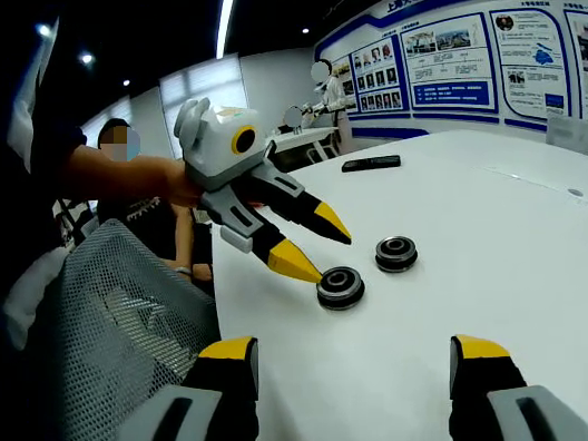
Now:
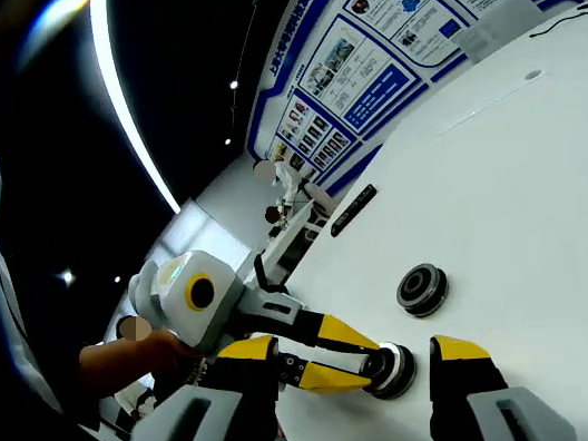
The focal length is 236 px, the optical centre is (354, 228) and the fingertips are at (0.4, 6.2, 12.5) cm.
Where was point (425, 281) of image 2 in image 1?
[404, 249]
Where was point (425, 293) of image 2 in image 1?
[398, 256]
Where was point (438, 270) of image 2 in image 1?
[415, 248]
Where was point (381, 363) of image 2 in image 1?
[342, 279]
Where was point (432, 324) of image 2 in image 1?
[388, 280]
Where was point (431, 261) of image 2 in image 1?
[414, 240]
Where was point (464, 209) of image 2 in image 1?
[457, 228]
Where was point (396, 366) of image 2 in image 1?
[351, 289]
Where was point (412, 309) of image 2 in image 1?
[381, 260]
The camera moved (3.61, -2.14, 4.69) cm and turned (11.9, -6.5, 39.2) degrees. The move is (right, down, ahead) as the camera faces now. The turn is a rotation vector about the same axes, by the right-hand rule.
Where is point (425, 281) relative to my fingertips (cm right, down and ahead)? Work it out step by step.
Match in image 1: (404, 249)
Lens distortion: too large to triangulate
Depth by eye ≈ 17.2 cm
Right of the camera ≈ 5.5 cm
Down from the camera ≈ 4.0 cm
Offset = (right, down, depth) - fingertips = (5.5, 4.0, 17.2) - (0.4, 6.2, 12.5) = (5.1, -2.2, 4.7) cm
Is that point where the fingertips would close? no
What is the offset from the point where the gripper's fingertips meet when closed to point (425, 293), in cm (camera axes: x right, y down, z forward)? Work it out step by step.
Match in image 1: (398, 256)
Lens distortion: too large to triangulate
Depth by eye ≈ 16.5 cm
Right of the camera ≈ 5.3 cm
Down from the camera ≈ 4.8 cm
Offset = (right, down, depth) - fingertips = (5.3, 4.8, 16.5) - (0.4, 6.2, 12.5) = (4.9, -1.4, 4.0) cm
Is that point where the fingertips would close? no
